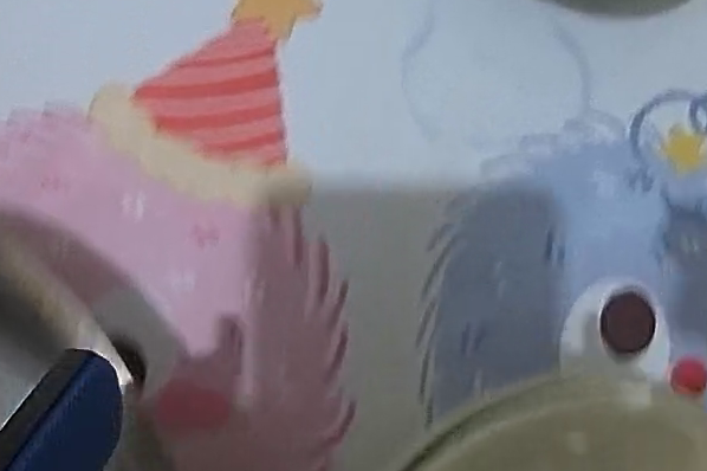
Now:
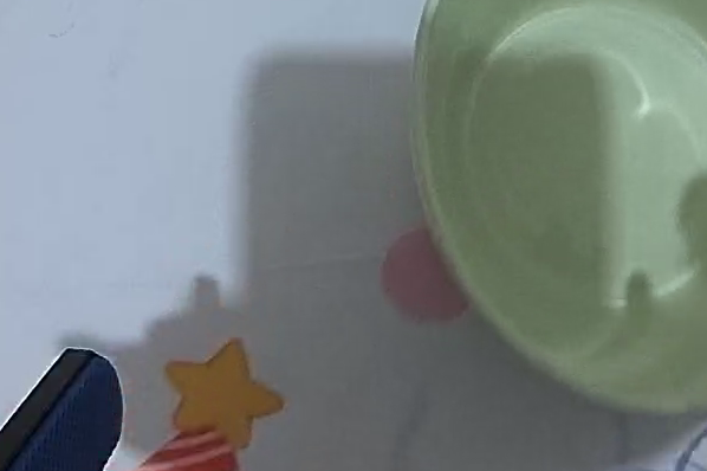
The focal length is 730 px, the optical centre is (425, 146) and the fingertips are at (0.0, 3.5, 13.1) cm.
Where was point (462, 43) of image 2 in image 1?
out of view
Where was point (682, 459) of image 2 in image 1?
[638, 117]
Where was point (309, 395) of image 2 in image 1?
[342, 7]
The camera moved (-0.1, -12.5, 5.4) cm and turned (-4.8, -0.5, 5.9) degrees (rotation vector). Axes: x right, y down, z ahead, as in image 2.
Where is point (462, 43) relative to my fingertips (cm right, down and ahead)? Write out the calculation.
Match in image 1: out of view, so can't triangulate
Depth by eye ≈ 15.8 cm
Right of the camera = (x - centre x) · depth / focal length = (462 - 425) · 15.8 / 730 = 0.8 cm
Down from the camera = (y - centre y) · depth / focal length = (43 - 146) · 15.8 / 730 = -2.2 cm
From the fingertips = (right, down, depth) - fingertips = (0.8, -2.2, 15.8) - (0.0, 3.5, 13.1) = (0.8, -5.7, 2.7) cm
Between the fingers? no
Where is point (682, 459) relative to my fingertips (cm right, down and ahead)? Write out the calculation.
Match in image 1: (638, 117)
Lens distortion: too large to triangulate
Depth by eye ≈ 18.2 cm
Right of the camera ≈ 7.2 cm
Down from the camera ≈ 8.8 cm
From the fingertips = (right, down, depth) - fingertips = (7.2, 8.8, 18.2) - (0.0, 3.5, 13.1) = (7.2, 5.3, 5.1) cm
Between the fingers? no
